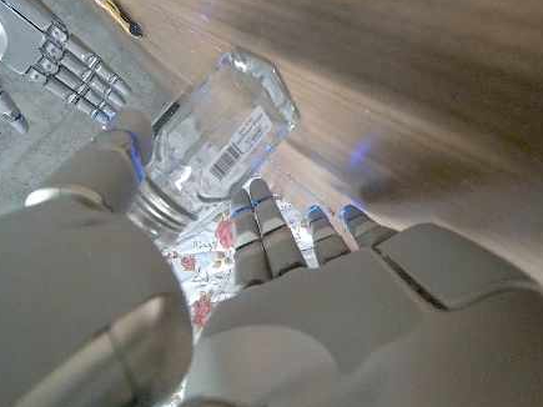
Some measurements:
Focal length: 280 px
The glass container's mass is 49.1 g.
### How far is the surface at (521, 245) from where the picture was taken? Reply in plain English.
Approximately 3.5 inches.

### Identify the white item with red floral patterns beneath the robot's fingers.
It is a piece of floral-print cloth.

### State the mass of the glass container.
49.1 g

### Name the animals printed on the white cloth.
No animals; it has red flowers.

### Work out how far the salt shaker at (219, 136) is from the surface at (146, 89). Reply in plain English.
roughly 37.4 inches

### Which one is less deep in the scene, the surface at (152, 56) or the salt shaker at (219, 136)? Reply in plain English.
Closer: the salt shaker at (219, 136)

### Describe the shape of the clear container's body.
It is a blocky, angular shape with flat sides.

